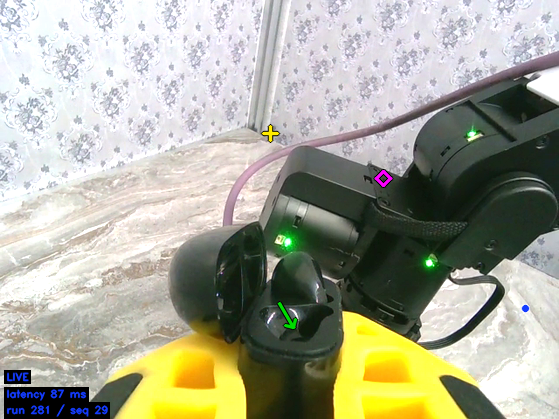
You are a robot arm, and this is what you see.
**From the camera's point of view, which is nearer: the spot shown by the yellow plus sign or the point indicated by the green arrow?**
the point indicated by the green arrow

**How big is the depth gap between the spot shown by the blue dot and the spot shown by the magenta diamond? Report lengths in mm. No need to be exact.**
roughly 289 millimetres

